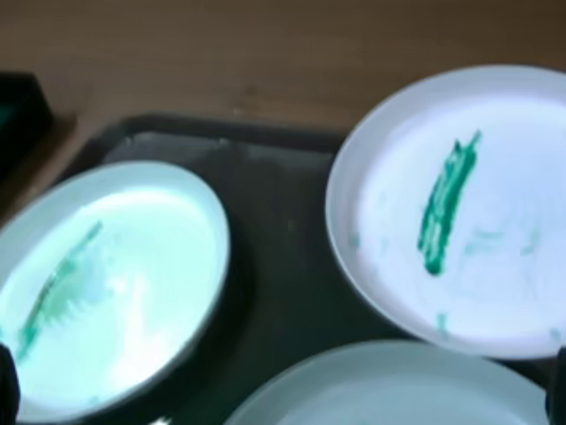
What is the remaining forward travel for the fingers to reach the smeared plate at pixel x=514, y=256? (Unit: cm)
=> 18.1 centimeters from the fingertips.
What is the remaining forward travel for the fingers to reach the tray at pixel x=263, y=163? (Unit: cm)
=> 29.8 centimeters from the fingertips.
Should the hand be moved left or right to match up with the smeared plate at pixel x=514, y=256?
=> Right!
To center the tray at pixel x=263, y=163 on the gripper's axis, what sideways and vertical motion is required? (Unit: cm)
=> Aligning the claw with the tray at pixel x=263, y=163 in the gripper's frame takes 1.7 centimeters to the left and 9.3 centimeters down.
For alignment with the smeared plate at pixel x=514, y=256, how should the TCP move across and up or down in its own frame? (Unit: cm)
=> To line the gripper up with the smeared plate at pixel x=514, y=256 in its own frame, it should move 12.4 centimeters to the right and 9.6 centimeters down.
